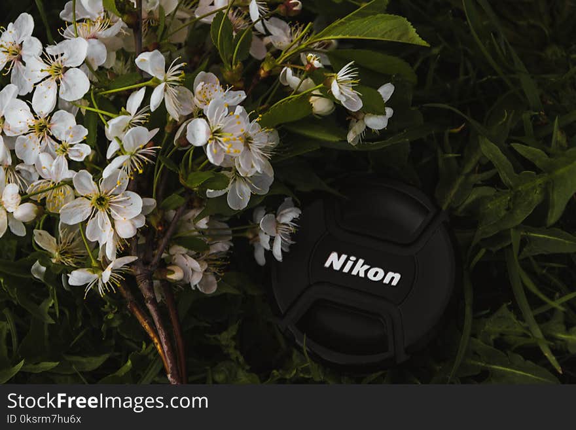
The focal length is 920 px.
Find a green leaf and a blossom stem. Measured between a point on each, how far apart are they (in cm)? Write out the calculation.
Green leaf: pixel (525, 301), depth ~ 35.6 cm
Blossom stem: pixel (176, 329), depth ~ 32.3 cm
Offset across the image ~ 13.1 cm
Depth offset = 35.6 - 32.3 = 3.3 cm
Total distance = sqrt(offset across the image**2 + depth offset**2) = sqrt(13.1**2 + 3.3**2) = 13.5 cm
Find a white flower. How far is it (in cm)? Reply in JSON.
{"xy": [101, 206], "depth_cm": 28.4}
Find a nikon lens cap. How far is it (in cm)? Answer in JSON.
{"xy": [366, 275], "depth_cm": 35.9}
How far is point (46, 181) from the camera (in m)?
0.293
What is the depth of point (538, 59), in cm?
39.5
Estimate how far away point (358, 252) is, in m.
0.361
